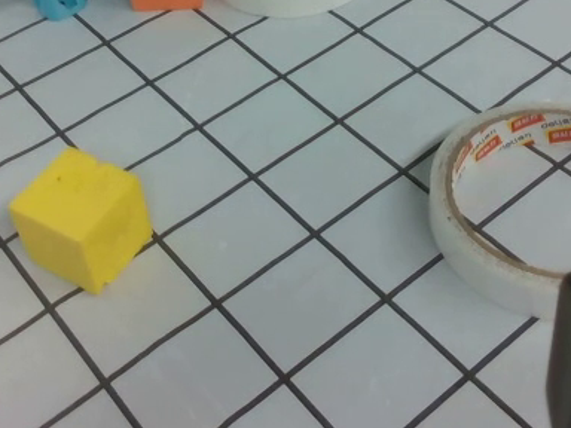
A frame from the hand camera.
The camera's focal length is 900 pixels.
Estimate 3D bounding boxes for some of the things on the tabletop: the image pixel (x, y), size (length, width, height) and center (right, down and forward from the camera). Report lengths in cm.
1. yellow cube: [84, 219]; [3.5, 3.5, 3.5]; [-7.4, 0.5, 33.9] cm

